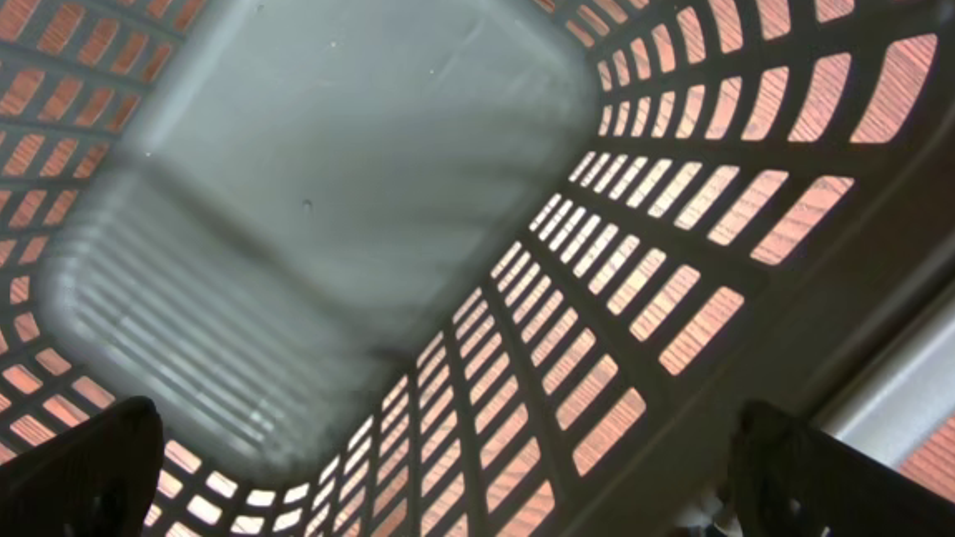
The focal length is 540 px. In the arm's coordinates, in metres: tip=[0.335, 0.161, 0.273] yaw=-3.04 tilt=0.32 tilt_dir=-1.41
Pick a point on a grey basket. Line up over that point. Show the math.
Grey basket: at (721, 240)
Spot straight below the gripper: (443, 236)
Offset right in the picture ~ 0.082 m
Offset up in the picture ~ 0.026 m
Picture right, in the arm's axes = (cos(yaw), sin(yaw)) = (cos(-3.04), sin(-3.04)) = (-0.995, -0.101)
Picture up, in the arm's axes = (-sin(yaw), cos(yaw)) = (0.101, -0.995)
Move = offset right * picture right + offset up * picture up = 0.082 * (-0.995, -0.101) + 0.026 * (0.101, -0.995) = (-0.079, -0.034) m
Goal = tip + move = (0.335, 0.161) + (-0.079, -0.034) = (0.256, 0.127) m
Length of the move = sqrt((-0.079)**2 + (-0.034)**2) = 0.086 m
Lined up before moving (within 0.02 m)? 0.086 >= 0.02, so no
